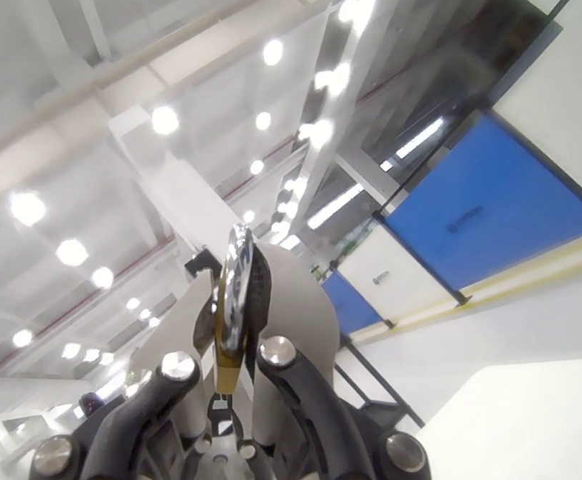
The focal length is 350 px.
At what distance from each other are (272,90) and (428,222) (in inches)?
96.98

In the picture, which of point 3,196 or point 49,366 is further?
point 49,366

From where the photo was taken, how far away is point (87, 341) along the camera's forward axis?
5.022m

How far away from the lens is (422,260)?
3.313 m

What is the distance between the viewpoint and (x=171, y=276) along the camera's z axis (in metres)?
5.454

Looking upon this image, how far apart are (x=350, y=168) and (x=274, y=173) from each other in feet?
3.976

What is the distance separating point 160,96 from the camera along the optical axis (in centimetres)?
273.2

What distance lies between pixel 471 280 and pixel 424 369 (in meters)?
0.886

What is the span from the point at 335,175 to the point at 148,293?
373.5cm

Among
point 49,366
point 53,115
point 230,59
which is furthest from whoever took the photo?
point 49,366

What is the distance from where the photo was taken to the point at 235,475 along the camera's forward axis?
0.174 meters

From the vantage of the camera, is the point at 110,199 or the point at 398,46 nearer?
the point at 110,199

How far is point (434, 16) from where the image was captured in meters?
5.153

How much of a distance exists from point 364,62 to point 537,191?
296.1 centimetres

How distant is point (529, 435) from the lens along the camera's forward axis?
1.437ft

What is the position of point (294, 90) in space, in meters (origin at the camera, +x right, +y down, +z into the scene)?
(0.036, -1.884, 4.531)

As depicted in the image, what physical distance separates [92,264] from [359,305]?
3.494 m

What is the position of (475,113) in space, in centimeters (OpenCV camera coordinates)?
(104.8, -72.1, 215.9)

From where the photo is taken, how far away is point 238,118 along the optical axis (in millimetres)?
4135

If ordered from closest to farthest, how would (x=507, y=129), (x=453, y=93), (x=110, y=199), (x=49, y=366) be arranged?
1. (x=507, y=129)
2. (x=110, y=199)
3. (x=49, y=366)
4. (x=453, y=93)

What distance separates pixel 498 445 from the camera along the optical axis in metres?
0.461

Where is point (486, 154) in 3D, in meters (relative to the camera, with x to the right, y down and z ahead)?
(1.171, -0.514, 2.269)

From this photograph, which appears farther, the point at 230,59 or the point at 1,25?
the point at 230,59
